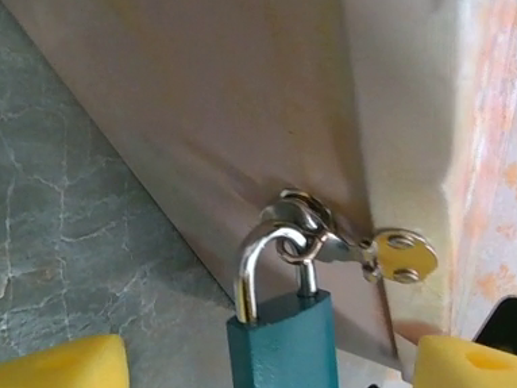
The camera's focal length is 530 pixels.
Moving straight along its axis, the tool tip reaches the level of the padlock after 0.3 inches.
The axial distance from the jaws to the metal shackle is 0.7 inches.
To point right at the metal shackle, I need to shift 0.0 inches to the right and 0.6 inches up.
